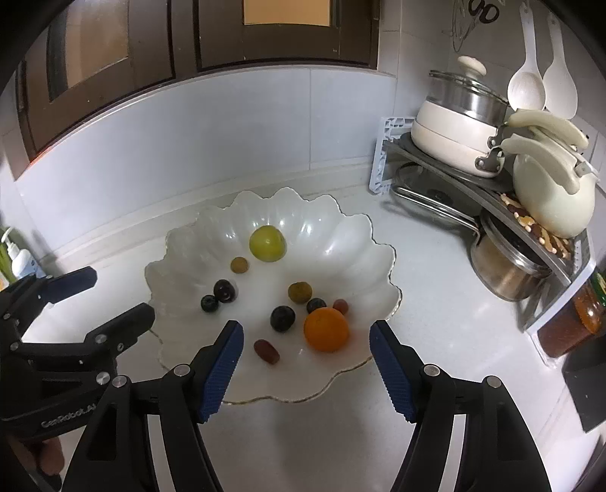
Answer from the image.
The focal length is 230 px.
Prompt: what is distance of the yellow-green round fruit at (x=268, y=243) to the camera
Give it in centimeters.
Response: 29 cm

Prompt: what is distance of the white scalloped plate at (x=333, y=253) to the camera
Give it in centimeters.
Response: 31 cm

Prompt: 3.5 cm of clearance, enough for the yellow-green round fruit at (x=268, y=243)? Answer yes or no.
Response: No

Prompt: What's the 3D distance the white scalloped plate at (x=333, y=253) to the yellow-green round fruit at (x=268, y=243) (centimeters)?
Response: 9 cm

